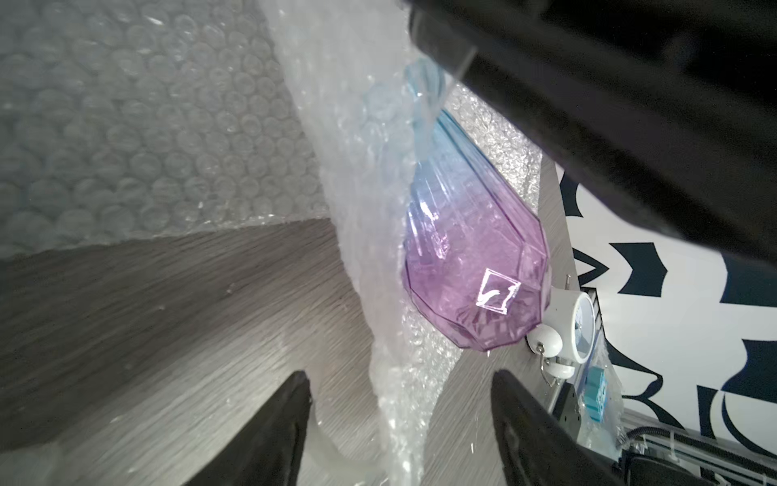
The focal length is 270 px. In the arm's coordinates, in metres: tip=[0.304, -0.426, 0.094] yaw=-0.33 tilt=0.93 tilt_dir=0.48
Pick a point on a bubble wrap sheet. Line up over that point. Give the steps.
Bubble wrap sheet: at (152, 137)
Where the gripper would land: (307, 349)
Error right in the image ≈ -0.071 m
Error up in the image ≈ 0.087 m
Image right, in the arm's axes = (cos(yaw), sin(yaw)) = (cos(-0.33), sin(-0.33)) = (0.946, -0.324)
Image up, in the arm's axes = (-sin(yaw), cos(yaw)) = (0.324, 0.946)
Move = error right × image right + error up × image up = -0.071 × (0.946, -0.324) + 0.087 × (0.324, 0.946) = (-0.039, 0.105) m
New position = tip + move = (0.304, -0.426) + (-0.039, 0.105) = (0.265, -0.321) m
Length of the move = √((-0.039)² + 0.105²) = 0.112 m
Lined up to begin with (within 0.02 m)? 0.112 ≥ 0.02, so no
